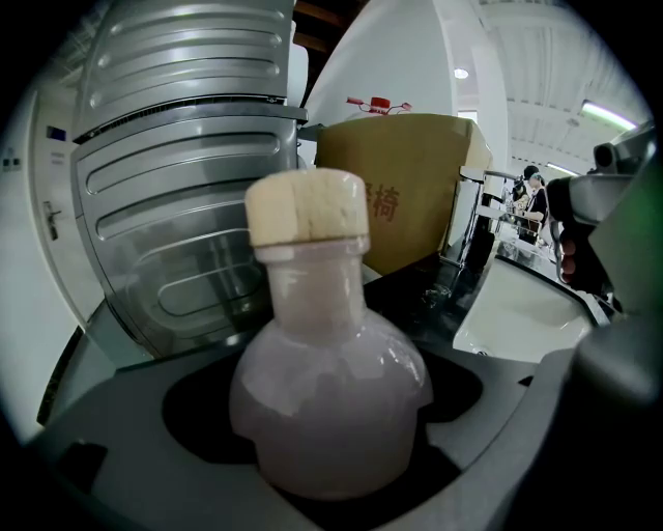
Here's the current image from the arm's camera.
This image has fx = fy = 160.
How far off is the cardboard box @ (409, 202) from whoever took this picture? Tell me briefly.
Around 0.333 meters.

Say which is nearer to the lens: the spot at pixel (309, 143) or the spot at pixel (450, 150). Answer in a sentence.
It looks like the spot at pixel (450, 150) is nearer.

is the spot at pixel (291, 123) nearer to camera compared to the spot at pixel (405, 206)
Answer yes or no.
yes

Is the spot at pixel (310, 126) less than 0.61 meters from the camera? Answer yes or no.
no

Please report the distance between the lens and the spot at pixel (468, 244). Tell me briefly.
Looks like 0.225 meters.

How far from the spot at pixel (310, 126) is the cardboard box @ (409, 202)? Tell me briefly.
0.999 meters or so.

